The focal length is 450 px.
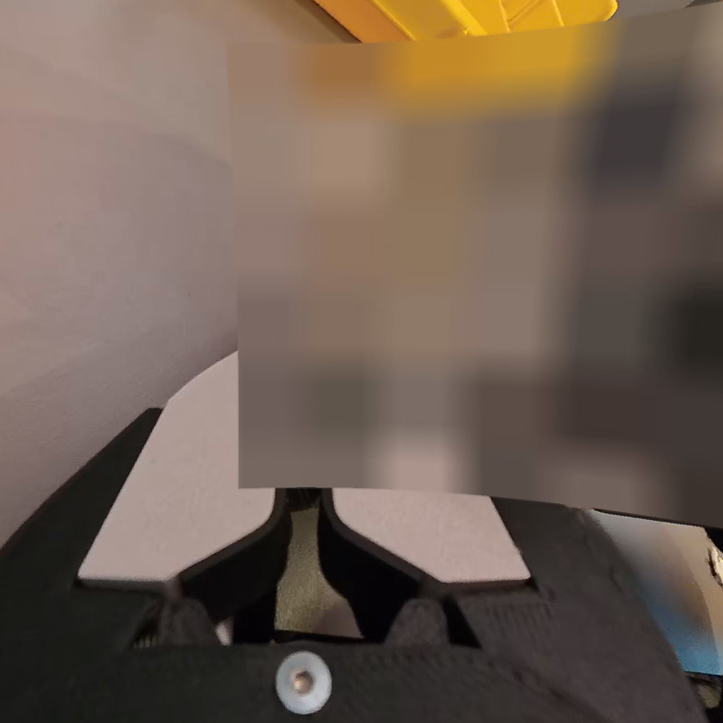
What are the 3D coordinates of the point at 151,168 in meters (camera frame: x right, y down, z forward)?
(-0.068, -0.062, 0.139)

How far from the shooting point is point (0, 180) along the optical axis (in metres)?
0.105

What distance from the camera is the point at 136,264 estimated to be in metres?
0.125

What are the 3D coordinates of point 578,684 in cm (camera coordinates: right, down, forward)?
(2.4, 3.7, 5.5)

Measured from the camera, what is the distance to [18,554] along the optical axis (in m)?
0.060

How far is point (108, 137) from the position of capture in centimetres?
13.1

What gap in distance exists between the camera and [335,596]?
0.139 meters

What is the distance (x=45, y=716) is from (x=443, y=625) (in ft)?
0.150

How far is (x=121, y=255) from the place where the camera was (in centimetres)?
12.3

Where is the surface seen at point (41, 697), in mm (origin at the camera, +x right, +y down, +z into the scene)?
(-34, 36, 43)

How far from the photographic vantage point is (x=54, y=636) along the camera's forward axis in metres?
0.051

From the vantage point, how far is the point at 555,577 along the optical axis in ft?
0.219

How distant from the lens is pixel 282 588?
127mm
